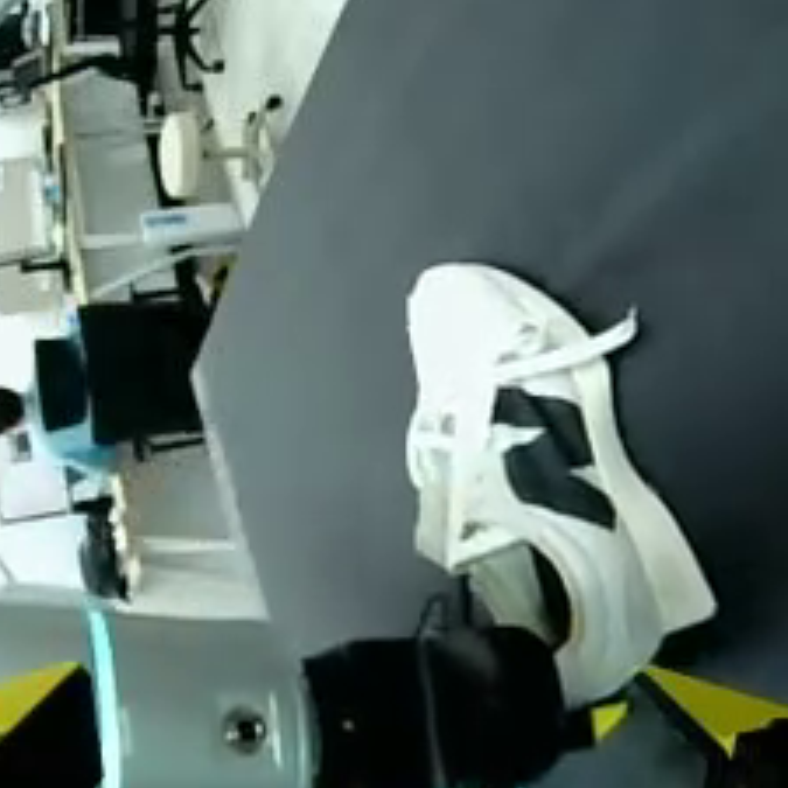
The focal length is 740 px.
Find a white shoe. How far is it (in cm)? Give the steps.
Location: (520, 467)
Edges: (419, 511), (624, 453)
Size in pixels = √((624 - 419)² + (511 - 453)²) = 213 px
True size ≈ 12.2 cm
Depth = focal length · true size / size in pixels = 740 · 12.2 / 213 = 42.4 cm
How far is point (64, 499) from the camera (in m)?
3.181
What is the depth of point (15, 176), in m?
3.705
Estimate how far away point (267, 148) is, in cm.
284.5
